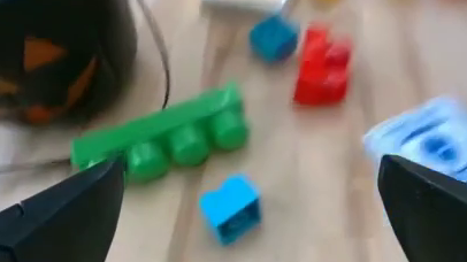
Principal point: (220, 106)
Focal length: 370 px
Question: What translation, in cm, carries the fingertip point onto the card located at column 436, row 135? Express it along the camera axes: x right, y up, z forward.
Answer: (13.1, 0.0, 13.3)

